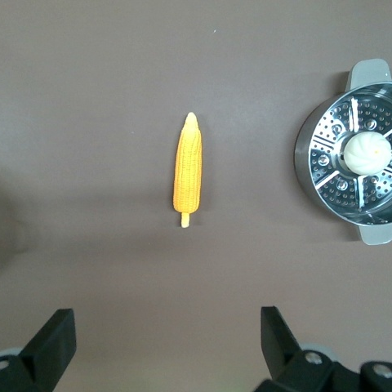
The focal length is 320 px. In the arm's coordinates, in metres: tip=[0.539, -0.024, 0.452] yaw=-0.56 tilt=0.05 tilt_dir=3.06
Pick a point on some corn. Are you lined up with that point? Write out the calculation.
Corn: pixel (189, 170)
Where the gripper would land: (191, 199)
Offset right in the picture ≈ -0.003 m
Offset up in the picture ≈ 0.052 m
Picture right, in the arm's axes = (cos(yaw), sin(yaw)) = (cos(-0.56), sin(-0.56)) = (0.847, -0.531)
Picture up, in the arm's axes = (-sin(yaw), cos(yaw)) = (0.531, 0.847)
Move = offset right · picture right + offset up · picture up = -0.003 · (0.847, -0.531) + 0.052 · (0.531, 0.847) = (0.025, 0.046) m
Target = tip + move = (0.539, -0.024) + (0.025, 0.046) = (0.564, 0.022) m
Distance to move = √(0.025² + 0.046²) = 0.052 m
Lined up (within 0.02 m)? 0.052 ≥ 0.02, so no
